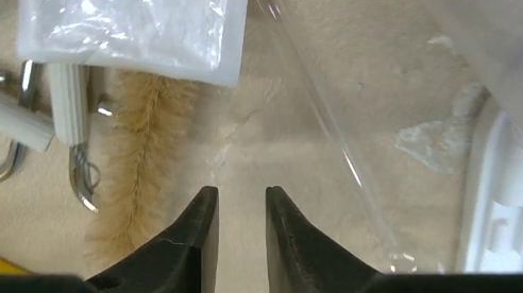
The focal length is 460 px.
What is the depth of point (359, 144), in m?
0.17
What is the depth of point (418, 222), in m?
0.19
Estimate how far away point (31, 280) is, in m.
0.04
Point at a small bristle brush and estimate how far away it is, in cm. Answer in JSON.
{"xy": [154, 98], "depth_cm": 13.9}
